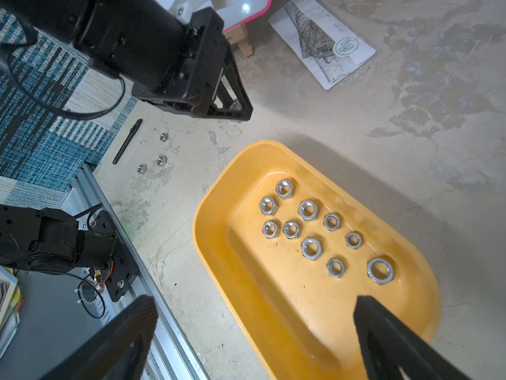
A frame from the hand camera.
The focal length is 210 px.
the yellow tray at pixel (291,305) horizontal offset from tool tip: 43 mm to the right
the yellow tray depth estimate: 261 mm
